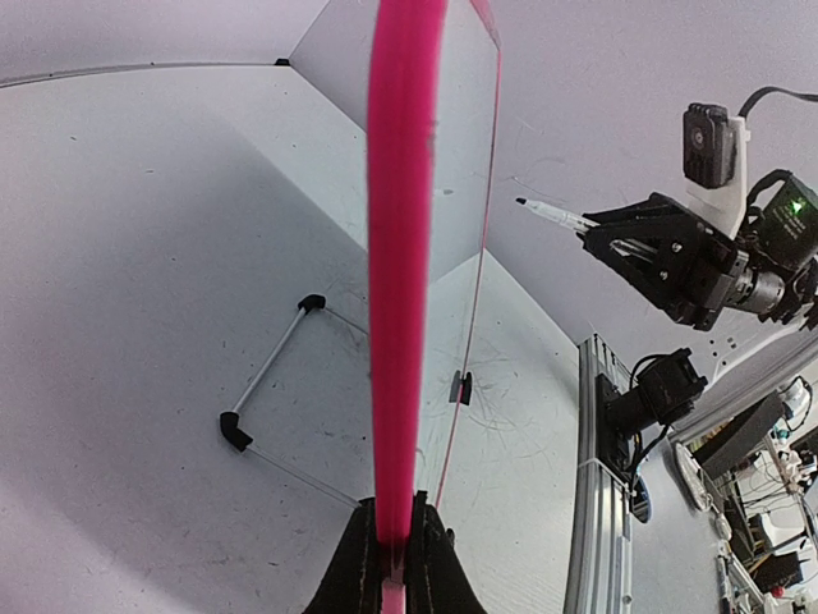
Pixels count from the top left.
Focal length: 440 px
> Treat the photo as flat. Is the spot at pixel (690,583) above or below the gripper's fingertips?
below
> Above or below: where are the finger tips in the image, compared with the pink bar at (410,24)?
below
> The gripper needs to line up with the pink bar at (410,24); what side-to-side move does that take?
0.1 cm to the right
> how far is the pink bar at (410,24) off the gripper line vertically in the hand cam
9.5 cm up
